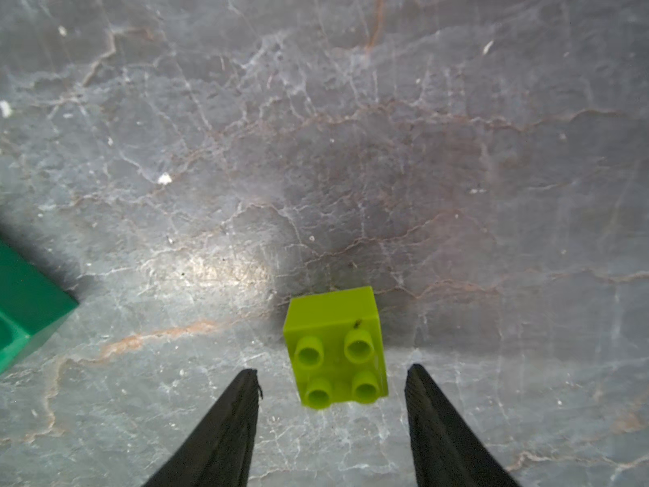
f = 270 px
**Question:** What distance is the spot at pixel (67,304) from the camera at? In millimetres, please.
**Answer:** About 109 millimetres.

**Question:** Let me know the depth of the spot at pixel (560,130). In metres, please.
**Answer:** The camera is 0.084 metres from the spot at pixel (560,130).

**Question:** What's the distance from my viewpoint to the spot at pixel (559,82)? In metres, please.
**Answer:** Roughly 0.080 metres.

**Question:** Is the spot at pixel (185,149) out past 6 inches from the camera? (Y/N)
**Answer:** N

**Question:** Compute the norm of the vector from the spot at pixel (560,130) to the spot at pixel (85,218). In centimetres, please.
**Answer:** Straight line: 16.4 centimetres.

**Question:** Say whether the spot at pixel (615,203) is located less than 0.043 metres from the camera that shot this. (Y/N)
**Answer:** N

